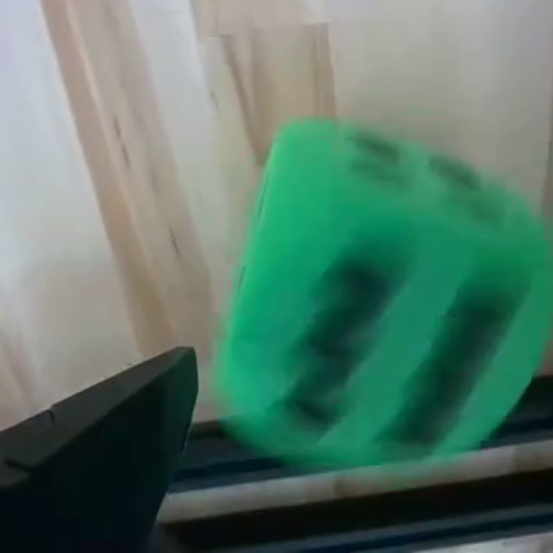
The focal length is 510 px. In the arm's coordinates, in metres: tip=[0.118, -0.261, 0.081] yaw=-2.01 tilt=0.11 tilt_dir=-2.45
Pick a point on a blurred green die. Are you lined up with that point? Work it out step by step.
Blurred green die: pixel (388, 296)
Going straight down, the gripper lands at: (371, 334)
Error right in the picture ≈ 0.004 m
Error up in the picture ≈ 0.010 m
Picture right, in the arm's axes = (cos(yaw), sin(yaw)) = (cos(-2.01), sin(-2.01)) = (-0.425, -0.905)
Picture up, in the arm's axes = (-sin(yaw), cos(yaw)) = (0.905, -0.425)
Move = error right × picture right + error up × picture up = 0.004 × (-0.425, -0.905) + 0.010 × (0.905, -0.425) = (0.007, -0.008) m
New position = tip + move = (0.118, -0.261) + (0.007, -0.008) = (0.125, -0.269) m
Distance to move = √(0.007² + (-0.008)²) = 0.011 m
Lined up (within 0.02 m)? 0.011 < 0.02, so yes
